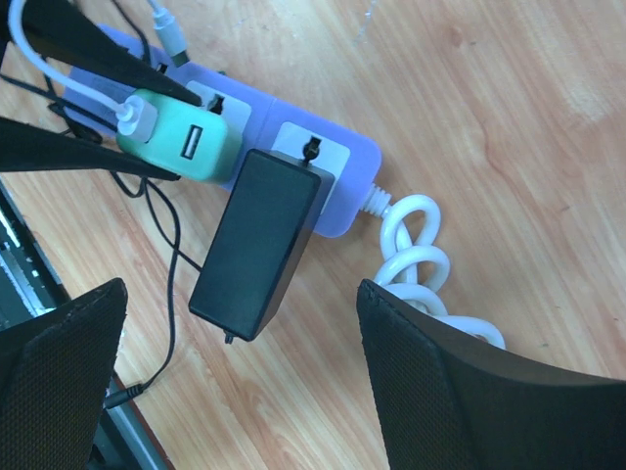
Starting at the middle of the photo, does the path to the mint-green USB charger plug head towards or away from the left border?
Towards
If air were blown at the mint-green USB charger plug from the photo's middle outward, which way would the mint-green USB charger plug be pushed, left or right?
Left
